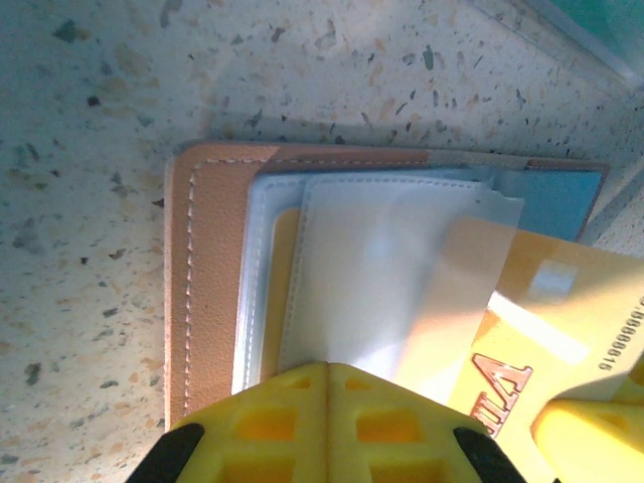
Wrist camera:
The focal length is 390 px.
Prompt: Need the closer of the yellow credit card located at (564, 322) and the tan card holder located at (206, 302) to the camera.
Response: the tan card holder

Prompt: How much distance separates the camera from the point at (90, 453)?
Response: approximately 7.7 cm

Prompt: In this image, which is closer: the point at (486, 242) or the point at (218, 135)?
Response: the point at (218, 135)

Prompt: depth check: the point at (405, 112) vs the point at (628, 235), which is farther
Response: the point at (628, 235)

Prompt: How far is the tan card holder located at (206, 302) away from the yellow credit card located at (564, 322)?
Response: approximately 9.3 cm

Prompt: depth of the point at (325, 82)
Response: approximately 7.4 cm

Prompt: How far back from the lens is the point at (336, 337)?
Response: approximately 8.7 cm

